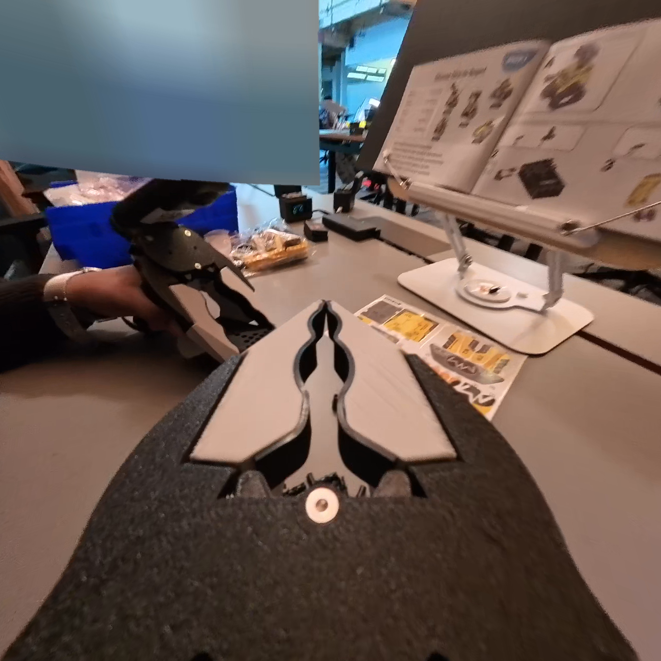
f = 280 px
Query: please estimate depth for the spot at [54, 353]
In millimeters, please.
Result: 305 mm
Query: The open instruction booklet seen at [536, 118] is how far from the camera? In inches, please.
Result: 9.8 in
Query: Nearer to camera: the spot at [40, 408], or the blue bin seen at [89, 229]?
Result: the spot at [40, 408]
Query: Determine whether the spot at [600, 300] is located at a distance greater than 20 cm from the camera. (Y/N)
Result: Y
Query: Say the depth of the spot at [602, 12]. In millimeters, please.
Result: 216 mm
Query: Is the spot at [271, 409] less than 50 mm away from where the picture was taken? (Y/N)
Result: N
